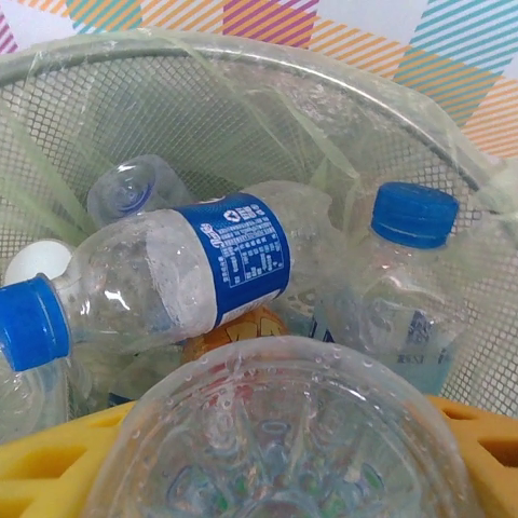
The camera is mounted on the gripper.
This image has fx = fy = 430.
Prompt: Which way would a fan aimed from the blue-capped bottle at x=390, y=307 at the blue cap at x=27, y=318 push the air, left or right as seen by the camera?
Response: Left.

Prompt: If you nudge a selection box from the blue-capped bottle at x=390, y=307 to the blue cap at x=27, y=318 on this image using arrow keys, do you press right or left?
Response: Left.

